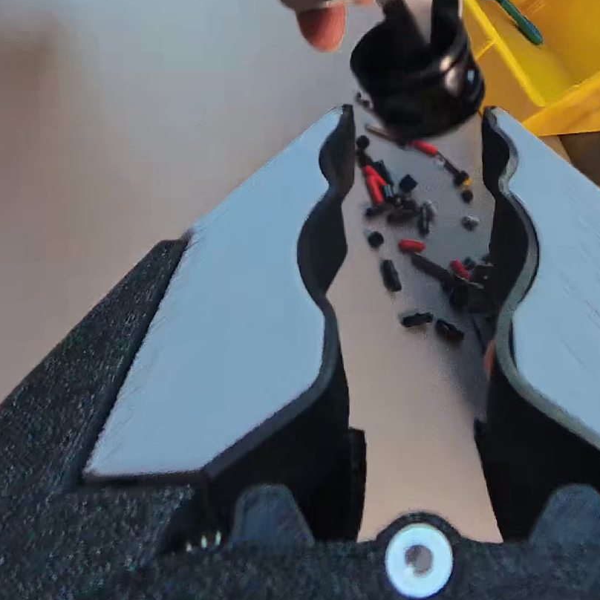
| the spot at x=506, y=447/the spot at x=478, y=329 farther from lens | The spot at x=478, y=329. |
| distance from camera to the spot at x=428, y=240 | 32.4cm. |
| farther target (the spot at x=513, y=342, the spot at x=418, y=365) | The spot at x=418, y=365. |
| the spot at x=56, y=113/the spot at x=536, y=84 farther from lens | The spot at x=536, y=84. |
| the spot at x=536, y=84–the spot at x=513, y=342 distance | 54.3cm. |
